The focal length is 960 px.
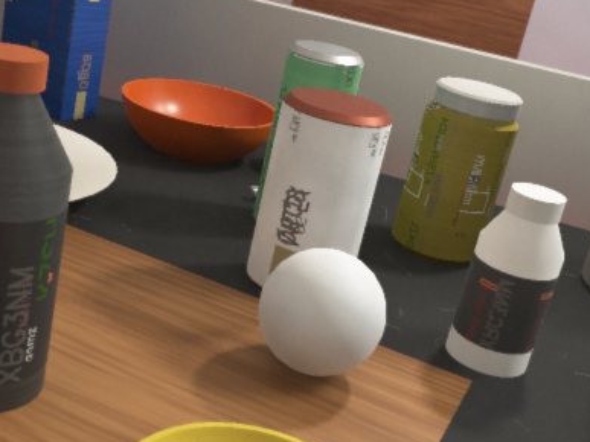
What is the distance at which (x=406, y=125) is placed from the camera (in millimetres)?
925

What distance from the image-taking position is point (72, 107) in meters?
0.83

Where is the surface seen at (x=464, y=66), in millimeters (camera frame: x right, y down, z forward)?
(155, -142, 895)

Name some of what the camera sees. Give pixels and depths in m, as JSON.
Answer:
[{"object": "ball", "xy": [322, 311], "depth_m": 0.472}]

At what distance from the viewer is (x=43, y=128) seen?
0.39 metres

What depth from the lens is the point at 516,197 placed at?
1.762ft

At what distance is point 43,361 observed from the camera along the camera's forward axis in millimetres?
428

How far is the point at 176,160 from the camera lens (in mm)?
797

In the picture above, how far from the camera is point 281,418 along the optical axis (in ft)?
1.52

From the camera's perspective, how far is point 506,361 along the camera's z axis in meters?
0.55
